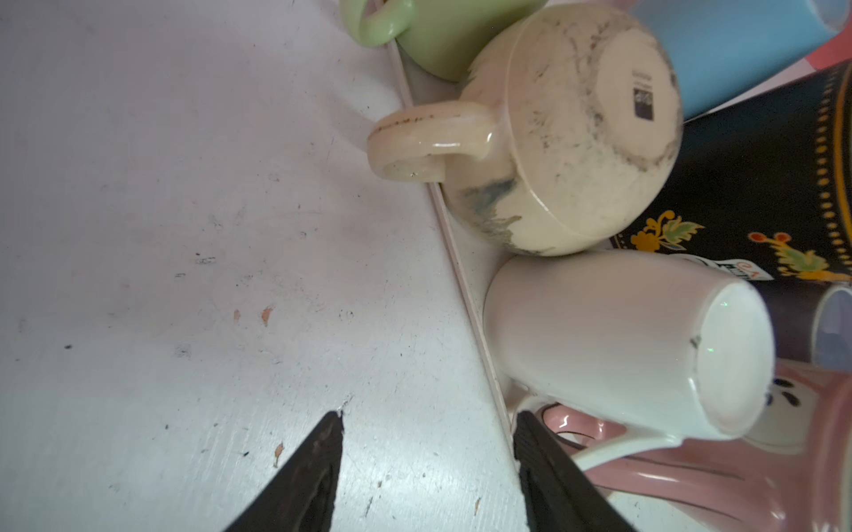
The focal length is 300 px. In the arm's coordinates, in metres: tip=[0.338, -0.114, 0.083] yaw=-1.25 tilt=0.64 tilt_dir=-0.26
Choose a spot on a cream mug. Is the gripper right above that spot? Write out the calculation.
Cream mug: at (548, 154)
Where the gripper would land: (374, 368)
Error right in the picture ≈ 0.044 m
Error up in the picture ≈ 0.087 m
Picture right, in the arm's axes = (cos(yaw), sin(yaw)) = (cos(-1.25), sin(-1.25)) = (0.315, -0.949)
Picture up, in the arm's axes = (-sin(yaw), cos(yaw)) = (0.949, 0.315)
Move = error right × picture right + error up × picture up = 0.044 × (0.315, -0.949) + 0.087 × (0.949, 0.315) = (0.096, -0.014) m
Target = tip + move = (0.338, -0.114) + (0.096, -0.014) = (0.434, -0.128) m
Length of the move = √(0.096² + (-0.014)²) = 0.097 m
Lined up (within 0.02 m)? 0.097 ≥ 0.02, so no
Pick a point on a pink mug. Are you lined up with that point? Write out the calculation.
Pink mug: at (770, 481)
Where the gripper would land: (374, 368)
Error right in the picture ≈ 0.128 m
Error up in the picture ≈ -0.028 m
Picture right, in the arm's axes = (cos(yaw), sin(yaw)) = (cos(-1.25), sin(-1.25)) = (0.315, -0.949)
Picture up, in the arm's axes = (-sin(yaw), cos(yaw)) = (0.949, 0.315)
Move = error right × picture right + error up × picture up = 0.128 × (0.315, -0.949) + (-0.028) × (0.949, 0.315) = (0.014, -0.130) m
Target = tip + move = (0.338, -0.114) + (0.014, -0.130) = (0.352, -0.244) m
Length of the move = √(0.014² + (-0.130)²) = 0.131 m
Lined up (within 0.02 m)? 0.131 ≥ 0.02, so no
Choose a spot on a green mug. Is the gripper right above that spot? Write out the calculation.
Green mug: at (442, 32)
Where the gripper would land: (374, 368)
Error right in the picture ≈ 0.025 m
Error up in the picture ≈ 0.161 m
Picture right, in the arm's axes = (cos(yaw), sin(yaw)) = (cos(-1.25), sin(-1.25)) = (0.315, -0.949)
Picture up, in the arm's axes = (-sin(yaw), cos(yaw)) = (0.949, 0.315)
Move = error right × picture right + error up × picture up = 0.025 × (0.315, -0.949) + 0.161 × (0.949, 0.315) = (0.161, 0.027) m
Target = tip + move = (0.338, -0.114) + (0.161, 0.027) = (0.499, -0.087) m
Length of the move = √(0.161² + 0.027²) = 0.163 m
Lined up (within 0.02 m)? 0.163 ≥ 0.02, so no
